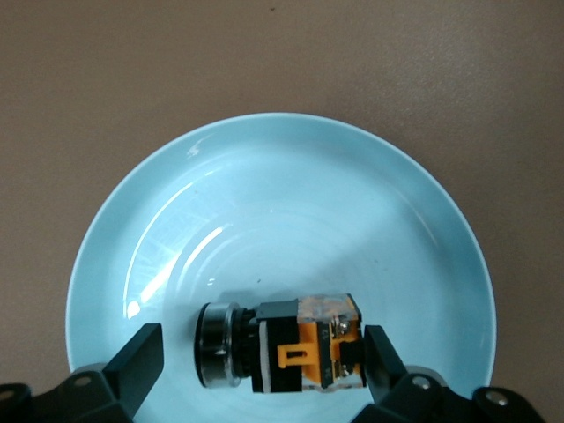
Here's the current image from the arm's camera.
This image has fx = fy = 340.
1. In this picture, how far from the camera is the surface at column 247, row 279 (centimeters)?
~16.1 cm
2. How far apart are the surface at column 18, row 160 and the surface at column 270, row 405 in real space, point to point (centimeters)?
~17.3 cm
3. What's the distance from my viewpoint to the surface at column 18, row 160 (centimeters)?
~16.9 cm
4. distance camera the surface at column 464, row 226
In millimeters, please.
~144 mm
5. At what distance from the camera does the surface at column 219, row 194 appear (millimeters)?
~160 mm
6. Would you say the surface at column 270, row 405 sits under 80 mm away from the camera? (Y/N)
N
